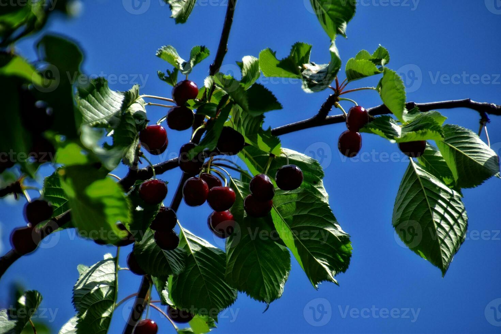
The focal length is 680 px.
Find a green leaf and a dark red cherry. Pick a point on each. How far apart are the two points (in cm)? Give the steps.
Green leaf: at (254, 254), depth ≈ 48.0 cm
Dark red cherry: at (188, 163), depth ≈ 44.6 cm
Difference across the image ≈ 7.8 cm
Depth difference = 48.0 - 44.6 = 3.4 cm
Total distance = √(difference across the image² + depth difference²) = √(7.8² + 3.4²) = 8.5 cm
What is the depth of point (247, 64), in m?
0.44
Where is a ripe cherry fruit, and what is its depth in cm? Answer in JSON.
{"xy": [154, 139], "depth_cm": 45.1}
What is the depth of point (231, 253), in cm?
48.1
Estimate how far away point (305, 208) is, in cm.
47.8
